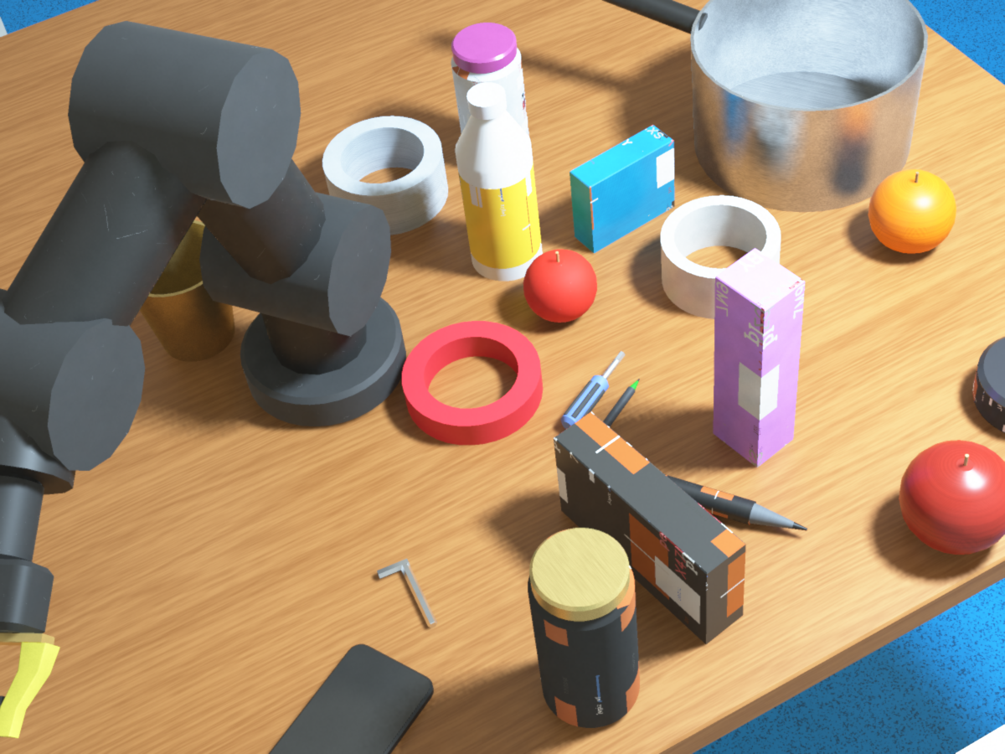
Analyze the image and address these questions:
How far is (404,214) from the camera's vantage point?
4.473ft

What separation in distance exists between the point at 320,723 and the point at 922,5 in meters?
2.35

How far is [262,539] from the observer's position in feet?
3.84

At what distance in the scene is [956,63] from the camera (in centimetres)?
146.0

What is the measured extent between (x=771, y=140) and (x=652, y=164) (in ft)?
0.33

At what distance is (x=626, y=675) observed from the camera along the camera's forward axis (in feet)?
3.29

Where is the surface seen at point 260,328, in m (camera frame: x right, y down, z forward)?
(-0.199, -0.040, 1.268)

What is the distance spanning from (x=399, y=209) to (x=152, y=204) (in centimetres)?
41.3

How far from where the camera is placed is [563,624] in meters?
0.94

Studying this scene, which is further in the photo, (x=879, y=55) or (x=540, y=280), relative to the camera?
(x=879, y=55)

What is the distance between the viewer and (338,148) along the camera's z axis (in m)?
1.39

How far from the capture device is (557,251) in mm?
1249

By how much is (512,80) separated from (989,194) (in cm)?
42.6

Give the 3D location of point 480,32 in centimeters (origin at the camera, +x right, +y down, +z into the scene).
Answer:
(-1.9, -30.1, 135.0)

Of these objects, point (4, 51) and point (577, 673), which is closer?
point (577, 673)

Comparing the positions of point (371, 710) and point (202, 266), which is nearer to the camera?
point (371, 710)

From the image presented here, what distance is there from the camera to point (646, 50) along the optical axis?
59.74 inches
